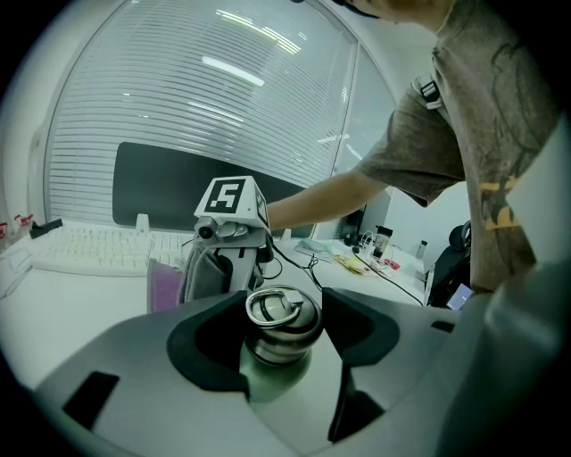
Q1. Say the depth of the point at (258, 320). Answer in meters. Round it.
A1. 0.07 meters.

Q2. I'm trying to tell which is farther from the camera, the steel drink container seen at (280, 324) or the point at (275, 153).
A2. The point at (275, 153) is farther.

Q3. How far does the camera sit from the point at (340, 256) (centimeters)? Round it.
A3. I'd say 59 centimeters.

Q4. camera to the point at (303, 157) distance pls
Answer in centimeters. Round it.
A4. It's 59 centimeters away.

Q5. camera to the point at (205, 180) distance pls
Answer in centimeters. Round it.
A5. It's roughly 36 centimeters from the lens.

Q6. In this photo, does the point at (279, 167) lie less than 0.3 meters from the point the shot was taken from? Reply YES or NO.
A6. NO

